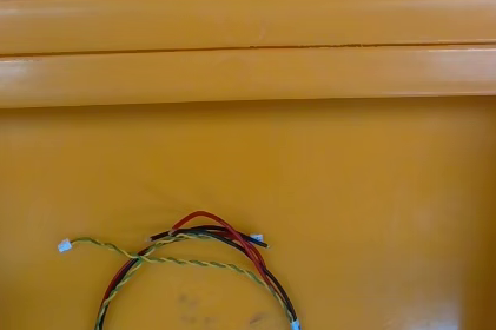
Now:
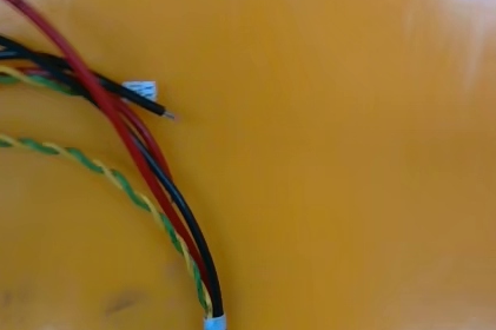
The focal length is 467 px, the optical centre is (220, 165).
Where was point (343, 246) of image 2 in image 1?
[346, 289]
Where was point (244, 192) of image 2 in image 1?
[305, 271]
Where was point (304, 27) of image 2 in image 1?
[326, 208]
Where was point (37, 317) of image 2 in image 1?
[218, 328]
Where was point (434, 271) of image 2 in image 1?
[384, 295]
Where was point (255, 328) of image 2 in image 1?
[312, 325]
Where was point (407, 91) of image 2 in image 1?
[367, 228]
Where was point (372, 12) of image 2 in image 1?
[352, 201]
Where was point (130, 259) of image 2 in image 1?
[258, 301]
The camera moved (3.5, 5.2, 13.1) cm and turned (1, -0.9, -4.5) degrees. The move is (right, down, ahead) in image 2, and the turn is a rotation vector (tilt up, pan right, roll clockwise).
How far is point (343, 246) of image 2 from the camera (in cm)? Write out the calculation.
Match in image 1: (346, 289)
Lens distortion: small
With the camera's turn undone = (346, 289) rotated by (-1, 0.9, 4.5) degrees = (344, 308)
Disparity in y = 308 − 246 = 62 px
Pixels from centre = 308 − 165 = 143 px
Depth = (focal length × move down − pixels from centre × move ahead) / disparity = (467 × 5.2 − 143 × 13.1) / 62 = (2428.4 − 1873.3) / 62 = 555.1 / 62 = 9.0 cm
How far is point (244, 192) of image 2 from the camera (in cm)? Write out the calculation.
Match in image 1: (305, 271)
Lens distortion: small
With the camera's turn undone = (305, 271) rotated by (-1, 0.9, 4.5) degrees = (304, 287)
Disparity in y = 287 − 192 = 95 px
Pixels from centre = 287 − 165 = 122 px
Depth = (focal length × move down − pixels from centre × move ahead) / disparity = (467 × 5.2 − 122 × 13.1) / 95 = (2428.4 − 1598.2) / 95 = 830.2 / 95 = 8.7 cm
